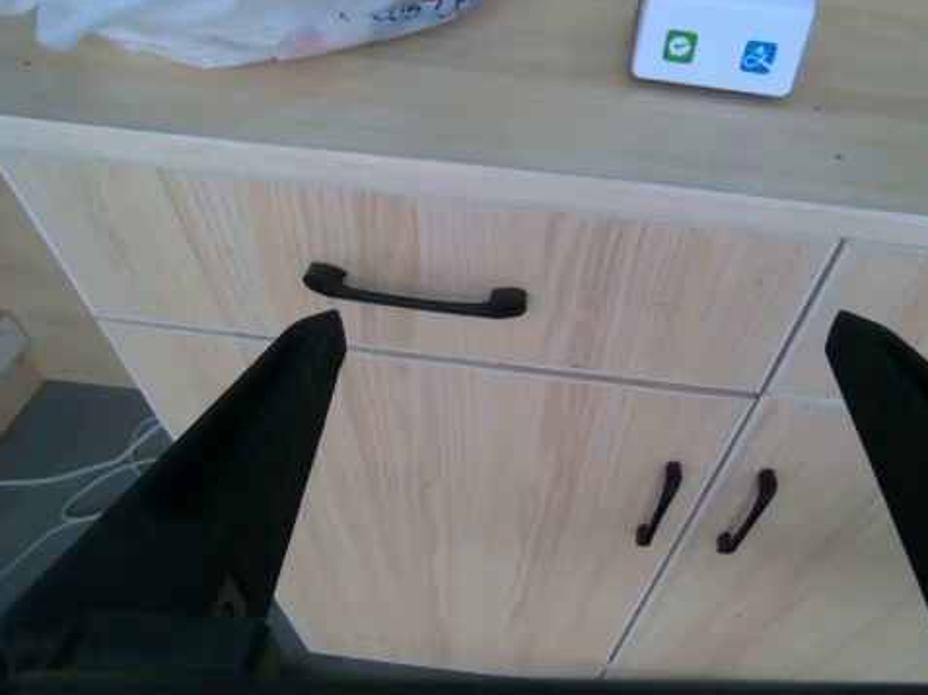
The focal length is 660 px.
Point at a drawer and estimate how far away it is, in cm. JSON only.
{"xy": [664, 302], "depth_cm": 36.8}
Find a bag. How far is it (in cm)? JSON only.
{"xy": [201, 30], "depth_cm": 33.2}
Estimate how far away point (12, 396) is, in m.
1.275
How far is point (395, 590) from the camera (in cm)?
75.5
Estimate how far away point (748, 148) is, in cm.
34.6
